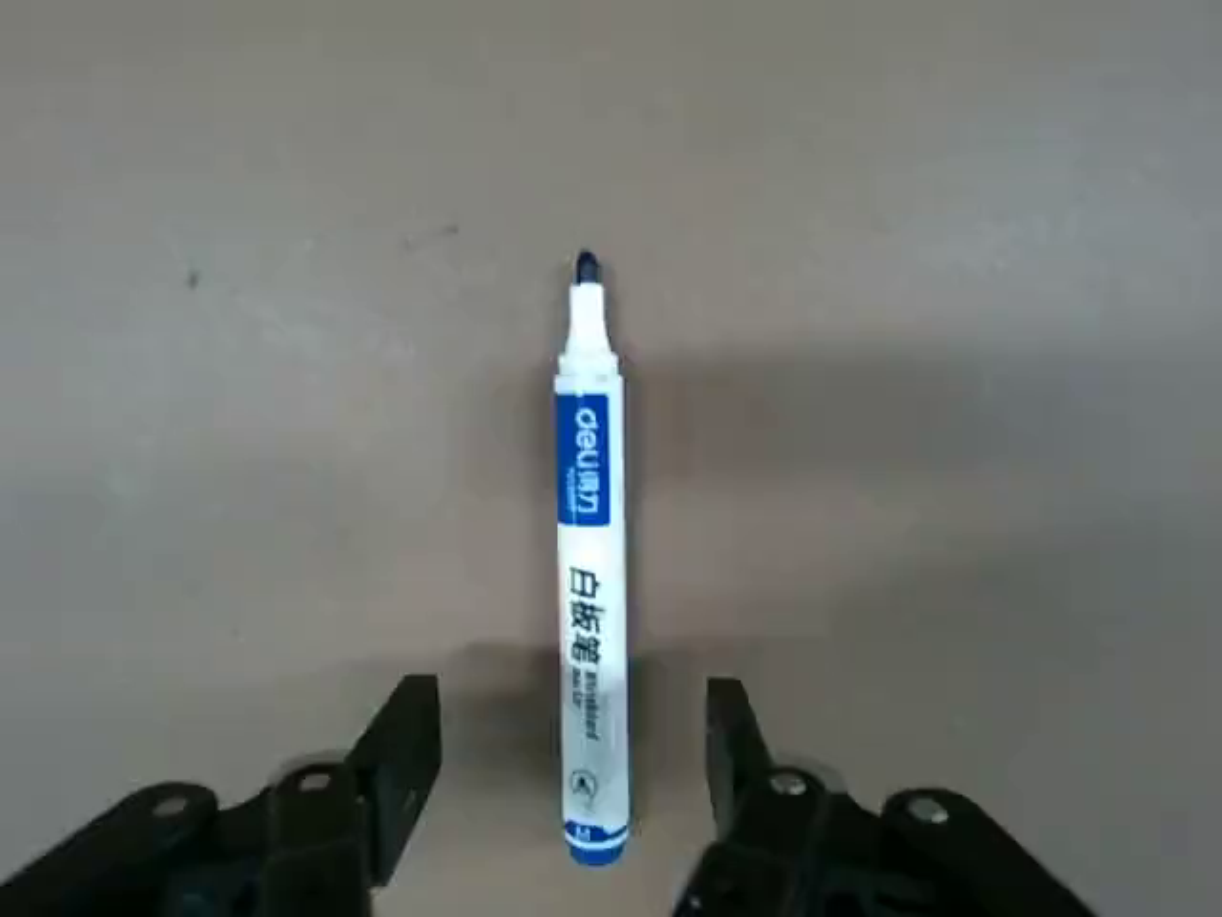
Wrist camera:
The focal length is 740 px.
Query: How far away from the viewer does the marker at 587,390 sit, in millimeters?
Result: 152 mm from the camera.
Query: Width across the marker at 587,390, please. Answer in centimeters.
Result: 1.4 cm
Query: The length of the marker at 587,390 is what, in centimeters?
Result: Around 13.6 cm, longest side.
